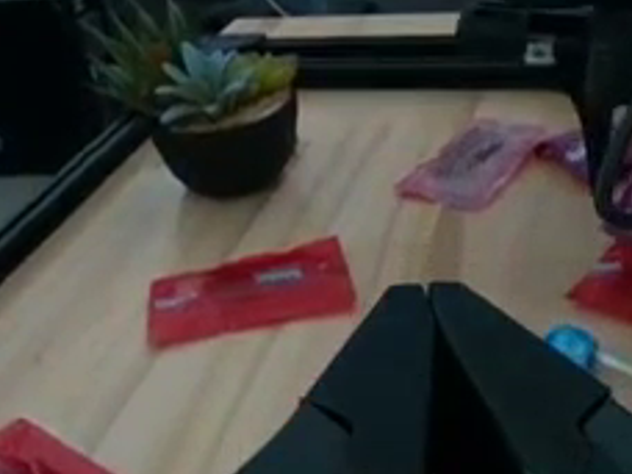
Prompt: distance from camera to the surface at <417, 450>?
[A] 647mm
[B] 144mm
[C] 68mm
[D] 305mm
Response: [C] 68mm

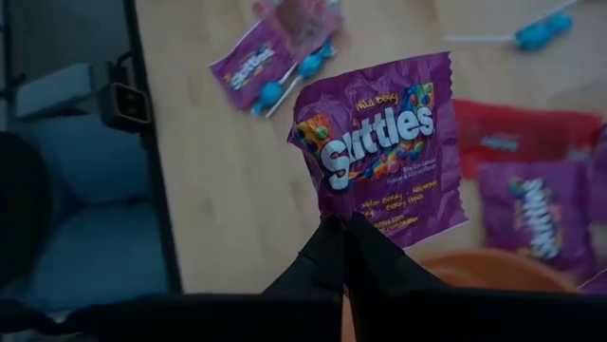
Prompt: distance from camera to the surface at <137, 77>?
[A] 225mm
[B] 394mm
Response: [B] 394mm

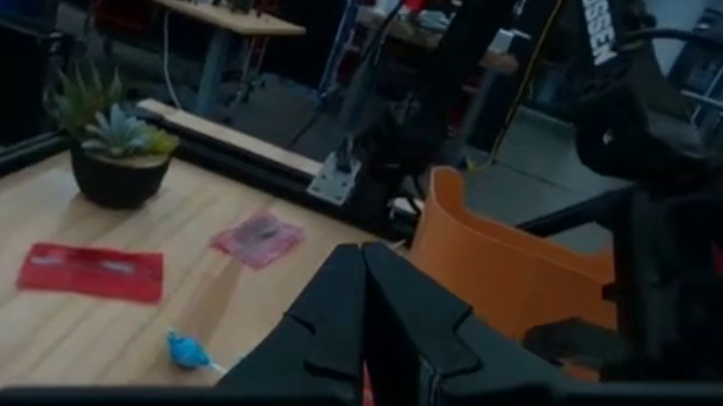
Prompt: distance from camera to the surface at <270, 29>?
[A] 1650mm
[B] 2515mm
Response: [B] 2515mm

